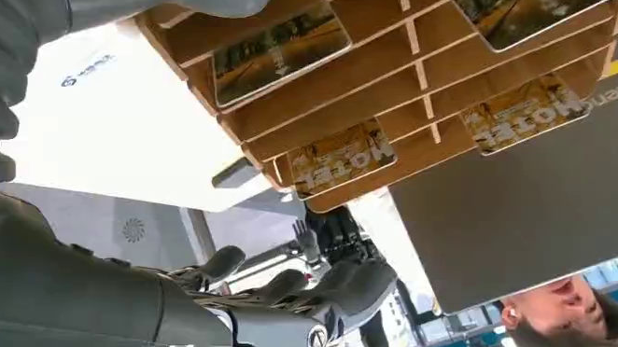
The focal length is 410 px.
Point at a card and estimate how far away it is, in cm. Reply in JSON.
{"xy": [290, 47], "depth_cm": 15.7}
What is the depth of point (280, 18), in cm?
16.8
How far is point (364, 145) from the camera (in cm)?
21.7
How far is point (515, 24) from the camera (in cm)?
15.8
